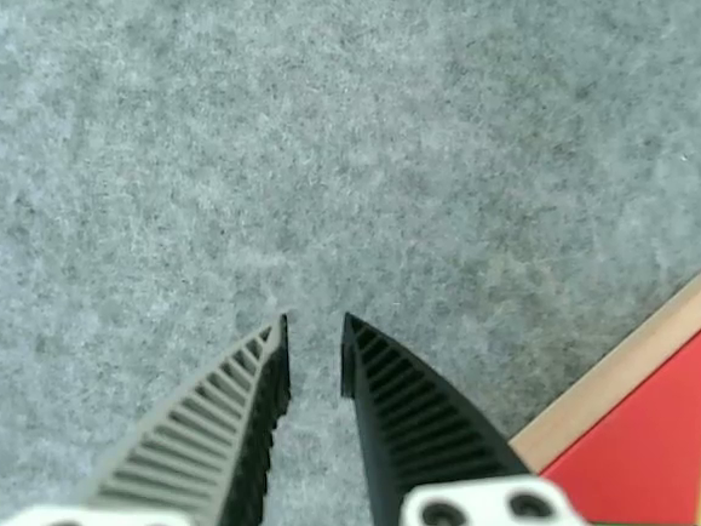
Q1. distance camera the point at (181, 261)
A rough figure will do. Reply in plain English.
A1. The camera sees the point at (181, 261) at a depth of 17 cm.

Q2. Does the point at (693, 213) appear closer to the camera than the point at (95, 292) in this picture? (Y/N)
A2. N

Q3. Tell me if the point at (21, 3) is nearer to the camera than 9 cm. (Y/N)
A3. N

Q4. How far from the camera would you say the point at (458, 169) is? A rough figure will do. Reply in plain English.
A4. The point at (458, 169) lies at roughly 18 cm from the camera.

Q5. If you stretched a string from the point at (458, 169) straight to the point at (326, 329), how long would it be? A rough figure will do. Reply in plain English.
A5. The Euclidean distance from the point at (458, 169) to the point at (326, 329) measures 7 cm.

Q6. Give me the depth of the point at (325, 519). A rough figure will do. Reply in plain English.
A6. In this image, the depth of the point at (325, 519) is roughly 17 cm.

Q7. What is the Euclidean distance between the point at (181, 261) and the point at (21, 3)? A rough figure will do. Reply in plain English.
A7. Straight-line distance, the point at (181, 261) to the point at (21, 3): 9 cm.

